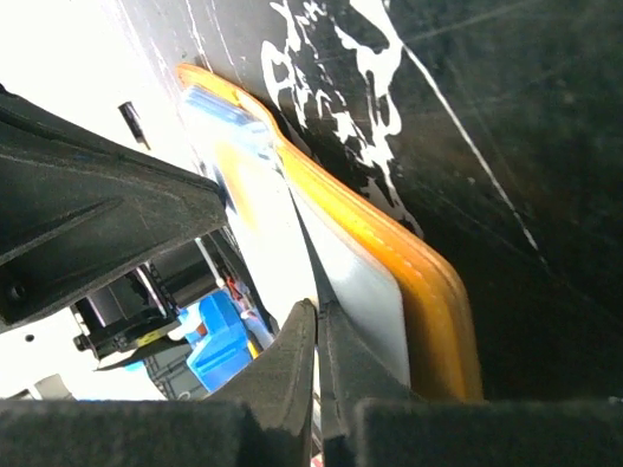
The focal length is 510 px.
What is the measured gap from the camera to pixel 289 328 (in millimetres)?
116

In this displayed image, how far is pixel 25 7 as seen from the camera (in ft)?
1.896

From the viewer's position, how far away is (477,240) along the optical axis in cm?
7.6

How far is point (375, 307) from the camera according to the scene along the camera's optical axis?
10.4 cm

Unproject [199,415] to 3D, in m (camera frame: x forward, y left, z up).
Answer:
(0.033, 0.007, -0.012)

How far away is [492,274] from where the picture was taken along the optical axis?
0.077 metres

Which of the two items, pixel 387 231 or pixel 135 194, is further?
pixel 135 194

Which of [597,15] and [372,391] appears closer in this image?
[597,15]

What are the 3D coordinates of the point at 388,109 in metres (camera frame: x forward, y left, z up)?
(0.079, -0.012, 0.019)

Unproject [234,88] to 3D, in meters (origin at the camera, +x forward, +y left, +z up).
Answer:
(0.149, 0.022, 0.042)

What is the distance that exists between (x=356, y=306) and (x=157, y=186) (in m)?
0.085

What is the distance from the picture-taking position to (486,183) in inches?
2.62

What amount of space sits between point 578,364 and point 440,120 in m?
0.038

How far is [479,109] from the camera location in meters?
0.060

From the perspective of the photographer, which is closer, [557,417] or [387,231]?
[557,417]

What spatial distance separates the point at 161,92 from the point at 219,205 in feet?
0.512

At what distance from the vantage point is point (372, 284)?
0.098 meters

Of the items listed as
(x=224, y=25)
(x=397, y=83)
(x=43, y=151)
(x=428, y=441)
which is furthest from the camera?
(x=43, y=151)

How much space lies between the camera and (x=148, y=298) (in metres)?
0.462

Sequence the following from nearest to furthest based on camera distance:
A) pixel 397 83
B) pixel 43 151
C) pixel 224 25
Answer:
pixel 397 83 → pixel 224 25 → pixel 43 151

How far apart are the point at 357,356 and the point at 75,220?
0.109 meters

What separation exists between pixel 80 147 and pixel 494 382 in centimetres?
13.8

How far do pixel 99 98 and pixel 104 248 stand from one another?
572 millimetres
